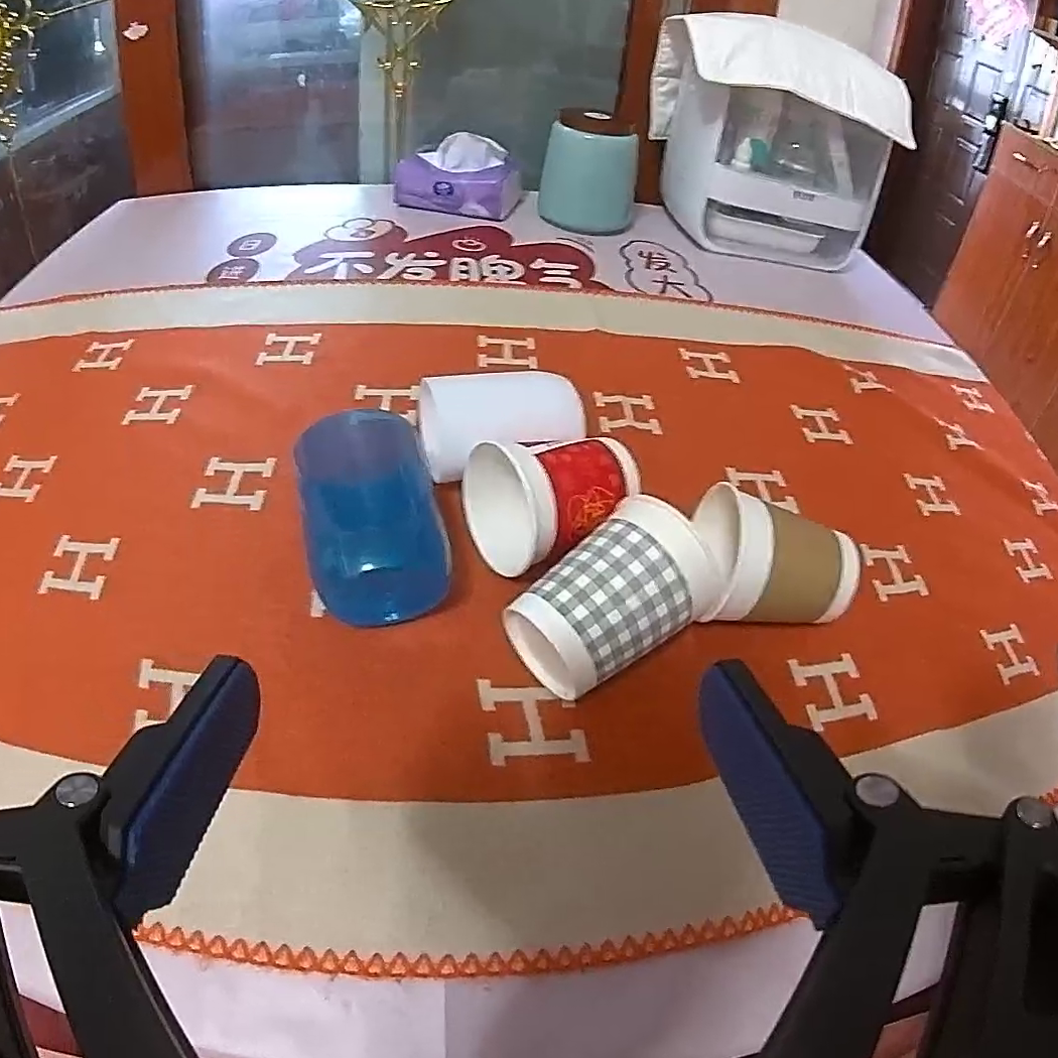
(1) Give me a length estimate for the white cup near (639, 577). [m]
Solution: 0.104 metres
(2) Set the gripper width for the blue plastic cup near (371, 519): how wide is it? [m]
Solution: 0.068 metres
(3) what is distance of the blue plastic cup near (371, 519) to the camera
[m]
Solution: 0.297 metres
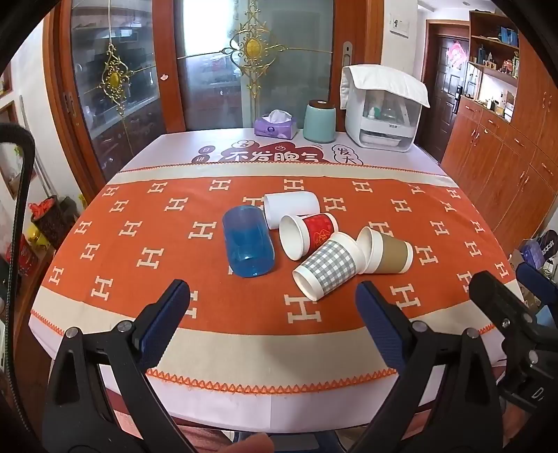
(4) what is distance of the blue plastic cup near (250, 253) to the camera
[m]
Solution: 0.297 metres
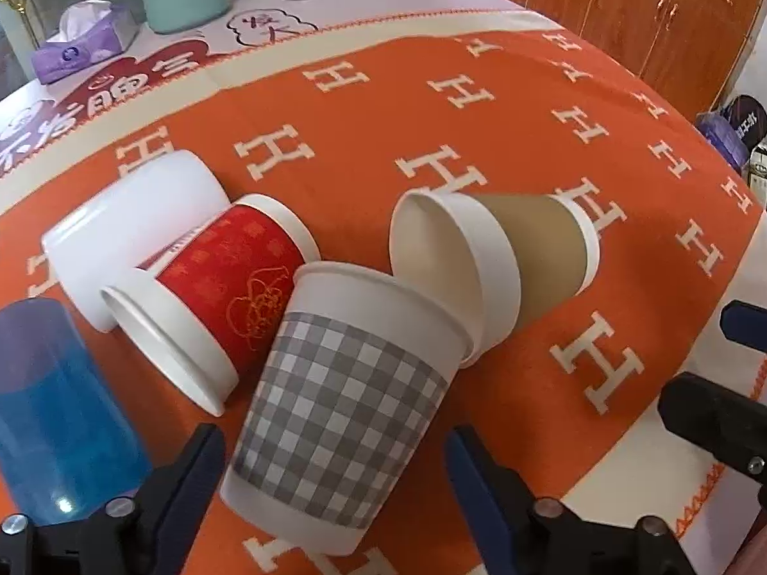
(5) what is distance of the grey-and-white checked paper cup near (366, 356) to the camera
[m]
Solution: 0.116 metres
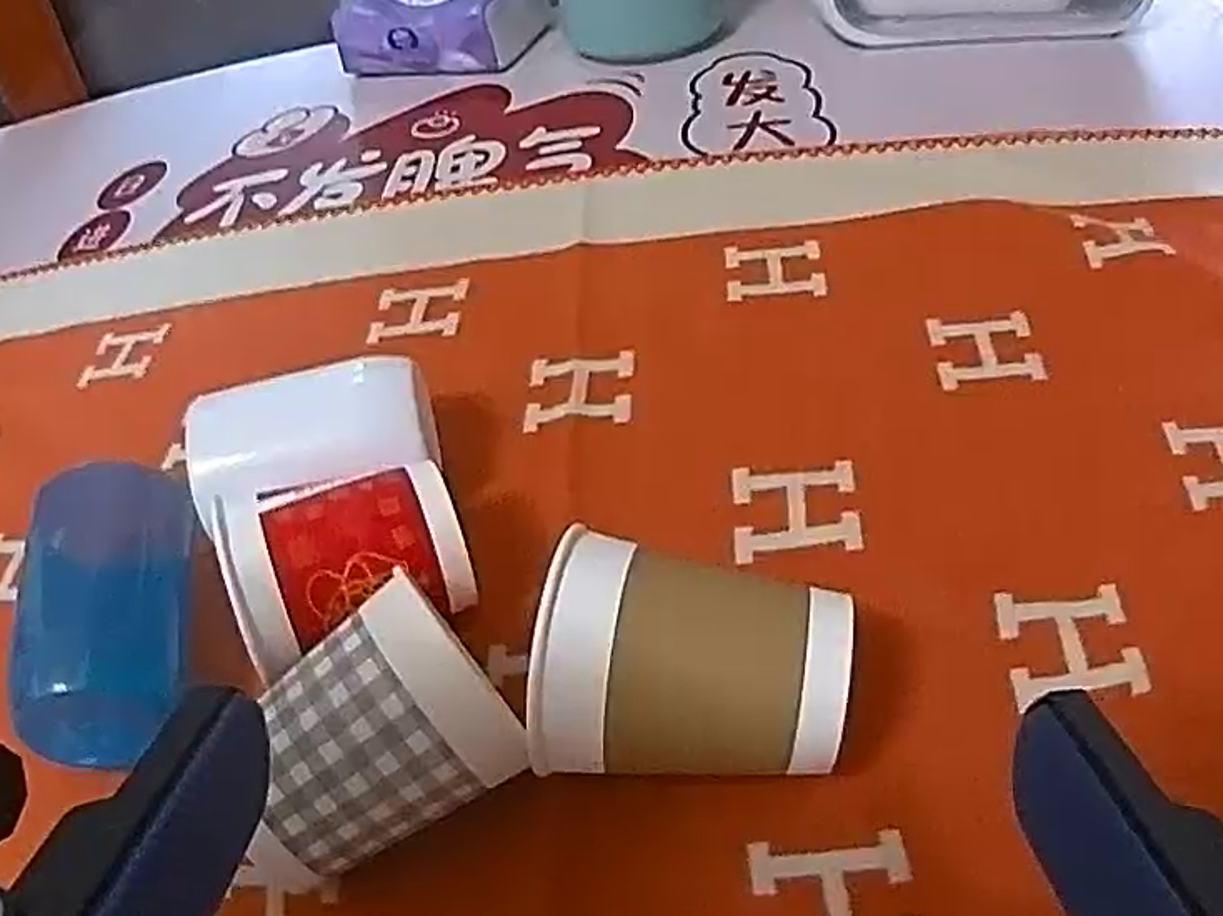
(6) what is distance of the tissue box near (477, 30) to the camera
[m]
Solution: 0.687 metres
